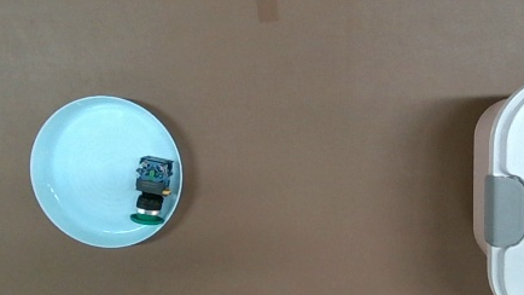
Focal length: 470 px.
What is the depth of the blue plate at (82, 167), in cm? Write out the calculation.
Actual size ~ 18.5 cm
Edge pixels: (29, 168), (181, 176)
Apparent size = sqrt((181 - 29)**2 + (176 - 168)**2) = 152 px
Distance = focal length * actual size / apparent size = 470 * 18.5 / 152 = 57.2 cm
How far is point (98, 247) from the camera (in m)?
0.592
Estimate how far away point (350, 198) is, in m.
0.575
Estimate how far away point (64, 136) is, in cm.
57.2
